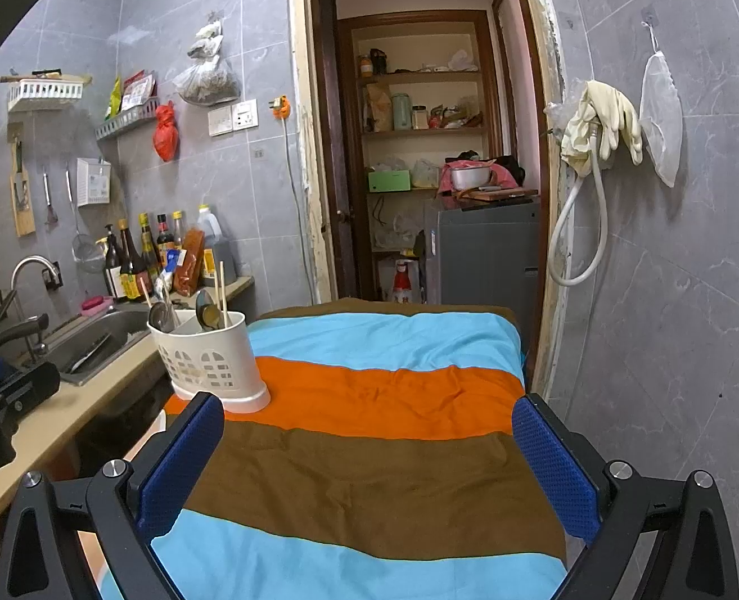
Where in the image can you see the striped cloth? <379, 459>
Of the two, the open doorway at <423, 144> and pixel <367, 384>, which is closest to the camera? pixel <367, 384>
